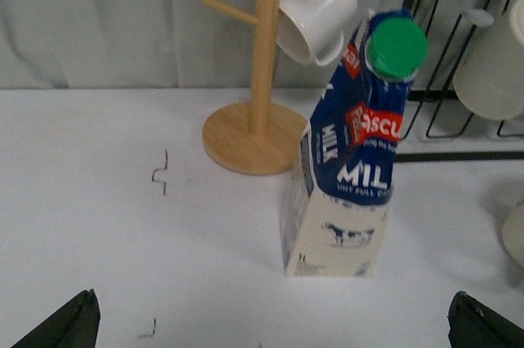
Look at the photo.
how much the gripper must go left-right, up-down and front-back for touching the cup at (x=318, y=1) (centimeters)? Return JSON. Count right and down and forward as positive.
Answer:
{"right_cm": 7.4, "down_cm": -3.7, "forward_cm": 34.1}
Quick one: depth of the green cap at (x=399, y=46) (centimeters)? Return JSON.
Answer:
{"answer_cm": 21.9}
do i go right to grab the white mug at (x=518, y=59)? Return JSON.
Answer:
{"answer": true}
